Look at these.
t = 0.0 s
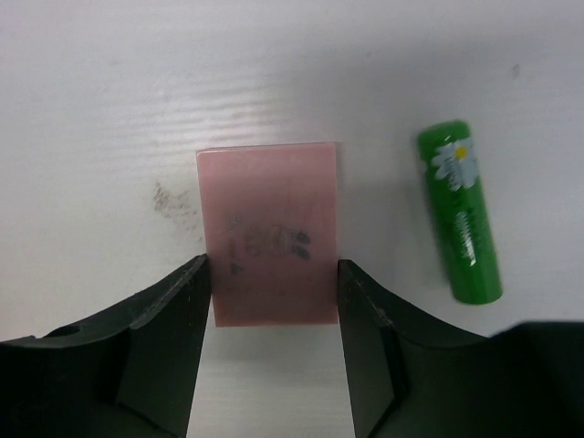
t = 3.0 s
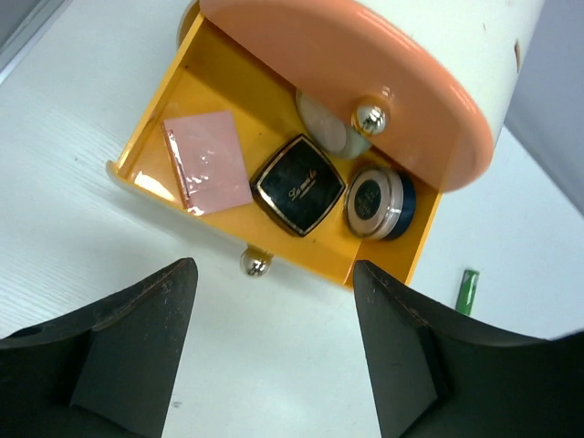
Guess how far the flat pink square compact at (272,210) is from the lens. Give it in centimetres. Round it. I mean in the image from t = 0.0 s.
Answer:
Approx. 13cm.
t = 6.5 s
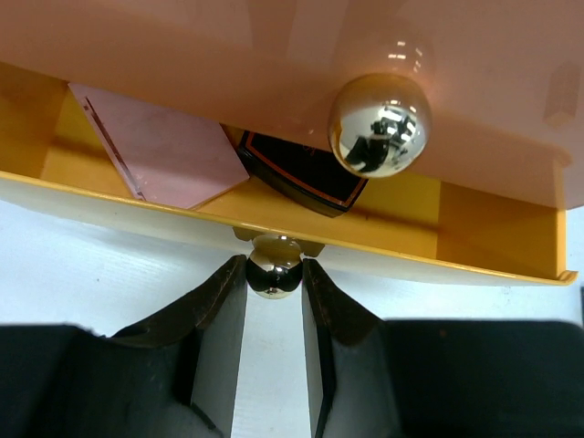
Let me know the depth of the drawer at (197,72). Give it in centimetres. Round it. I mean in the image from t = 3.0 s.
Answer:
Approx. 27cm.
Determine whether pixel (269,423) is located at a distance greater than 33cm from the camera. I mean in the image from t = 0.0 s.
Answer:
Nope.
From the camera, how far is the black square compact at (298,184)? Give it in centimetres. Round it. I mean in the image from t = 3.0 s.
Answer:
Approx. 29cm.
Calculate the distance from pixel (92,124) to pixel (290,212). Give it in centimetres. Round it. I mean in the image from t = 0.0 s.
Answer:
Approx. 8cm.
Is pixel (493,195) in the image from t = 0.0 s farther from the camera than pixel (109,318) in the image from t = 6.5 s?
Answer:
Nope.
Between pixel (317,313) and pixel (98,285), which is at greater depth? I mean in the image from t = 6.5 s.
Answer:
Pixel (98,285).
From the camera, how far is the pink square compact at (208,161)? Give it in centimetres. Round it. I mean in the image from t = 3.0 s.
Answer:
Approx. 27cm.
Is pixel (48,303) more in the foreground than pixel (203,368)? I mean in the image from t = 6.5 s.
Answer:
Nope.
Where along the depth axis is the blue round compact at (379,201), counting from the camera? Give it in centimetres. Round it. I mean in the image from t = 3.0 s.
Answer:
Approx. 28cm.
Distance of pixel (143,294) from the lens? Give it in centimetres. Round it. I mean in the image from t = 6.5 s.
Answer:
Approx. 25cm.
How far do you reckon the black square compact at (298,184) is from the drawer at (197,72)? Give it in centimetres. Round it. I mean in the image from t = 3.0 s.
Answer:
Approx. 12cm.
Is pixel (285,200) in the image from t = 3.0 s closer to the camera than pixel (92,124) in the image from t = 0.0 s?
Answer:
Nope.
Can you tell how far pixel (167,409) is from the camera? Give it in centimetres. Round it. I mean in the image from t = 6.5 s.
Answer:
Approx. 6cm.
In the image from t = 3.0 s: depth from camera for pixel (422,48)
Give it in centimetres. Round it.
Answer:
Approx. 16cm.
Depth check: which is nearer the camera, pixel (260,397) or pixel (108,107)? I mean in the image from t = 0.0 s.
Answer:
Pixel (108,107).
